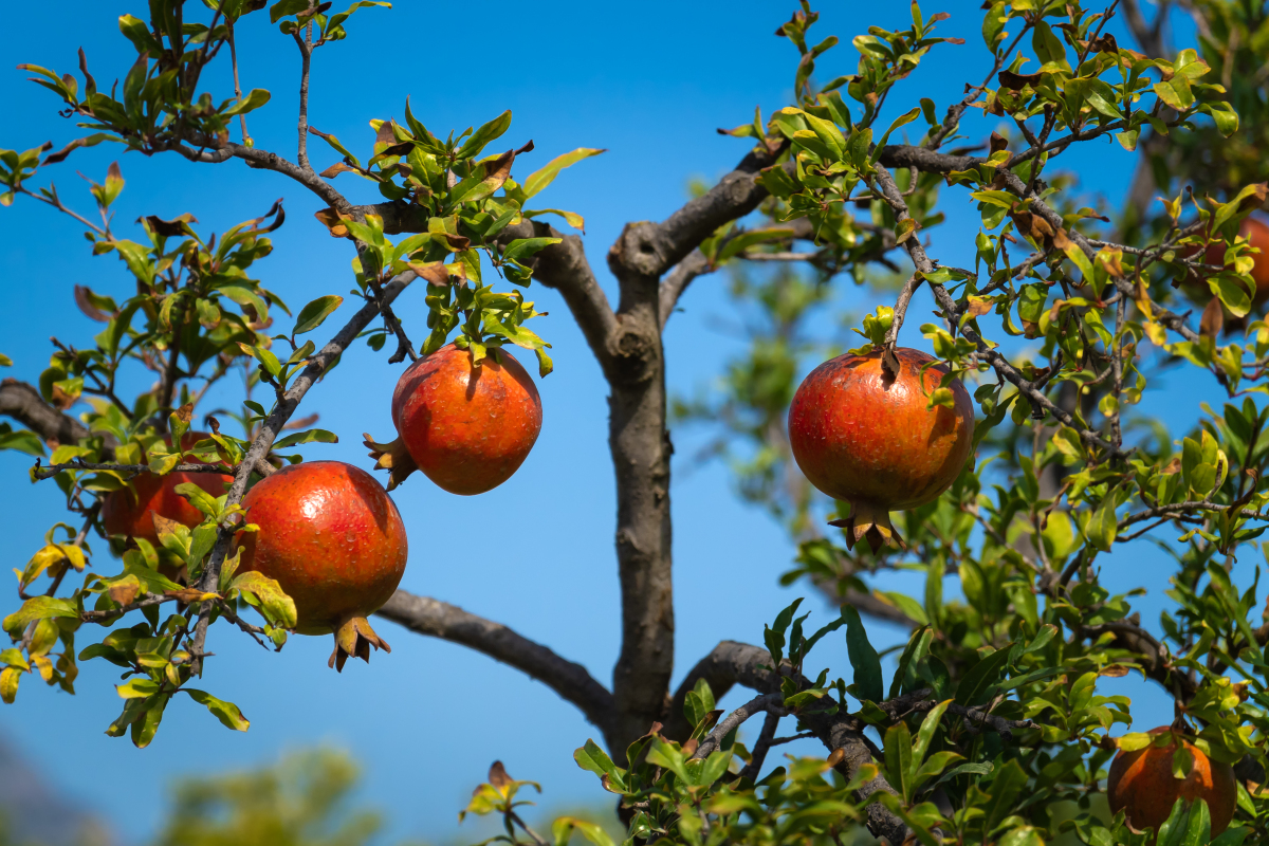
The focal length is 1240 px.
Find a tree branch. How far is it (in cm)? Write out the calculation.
Pixel: (271, 434)
Opposite edges: (195, 669), (407, 271)
Apparent size = √((407 − 195)² + (669 − 271)²) = 451 px
Real size ≈ 21.1 cm
Distance from the camera = focal length × real size / apparent size = 1240 × 21.1 / 451 = 58.0 cm
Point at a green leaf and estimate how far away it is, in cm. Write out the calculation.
Pixel: (862, 659)
Opposite edges: (848, 605), (874, 700)
Apparent size = √((874 − 848)² + (700 − 605)²) = 98 px
Real size ≈ 5.4 cm
Distance from the camera = focal length × real size / apparent size = 1240 × 5.4 / 98 = 68.3 cm
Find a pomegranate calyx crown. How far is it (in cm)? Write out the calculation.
Pixel: (868, 528)
Opposite edges: (829, 520), (906, 545)
Apparent size = √((906 − 829)² + (545 − 520)²) = 81 px
Real size ≈ 4.1 cm
Distance from the camera = focal length × real size / apparent size = 1240 × 4.1 / 81 = 62.8 cm
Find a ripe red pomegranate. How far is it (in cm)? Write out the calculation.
Pixel: (326, 548)
Opposite edges: (291, 466), (369, 657)
Apparent size = √((369 − 291)² + (657 − 466)²) = 206 px
Real size ≈ 9.7 cm
Distance from the camera = focal length × real size / apparent size = 1240 × 9.7 / 206 = 58.4 cm
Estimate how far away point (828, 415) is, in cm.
59.8
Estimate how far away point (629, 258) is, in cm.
92.3
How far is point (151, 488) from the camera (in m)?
0.743
